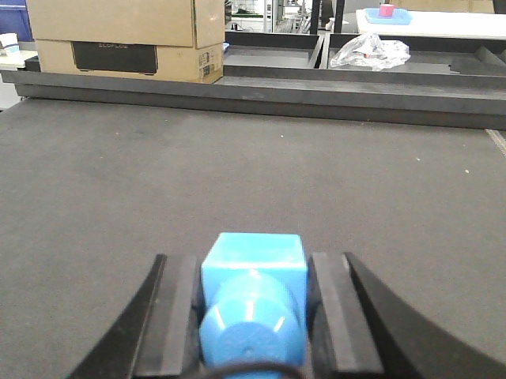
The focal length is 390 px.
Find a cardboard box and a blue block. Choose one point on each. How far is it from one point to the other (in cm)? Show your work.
Cardboard box: at (159, 39), depth ≈ 97.3 cm
Blue block: at (254, 272), depth ≈ 10.7 cm
Gap in the image plane ≈ 42.9 cm
Depth gap = 97.3 − 10.7 = 86.6 cm
Distance = √(gap in the image plane² + depth gap²) = √(42.9² + 86.6²) = 96.6 cm
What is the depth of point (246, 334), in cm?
9.3
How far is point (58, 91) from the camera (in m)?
1.12
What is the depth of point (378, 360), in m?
0.08
